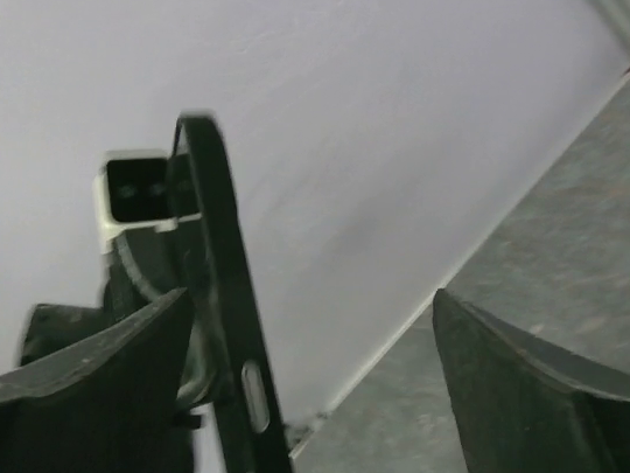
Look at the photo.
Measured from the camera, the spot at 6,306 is 58.0 cm away.
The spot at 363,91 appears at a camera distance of 54.9 cm.
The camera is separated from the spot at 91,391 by 8.4 cm.
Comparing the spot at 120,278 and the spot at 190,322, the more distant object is the spot at 120,278.
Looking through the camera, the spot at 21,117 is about 50.0 cm away.
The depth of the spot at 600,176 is 47.0 cm.
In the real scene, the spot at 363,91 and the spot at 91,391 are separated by 51.7 cm, point to point.
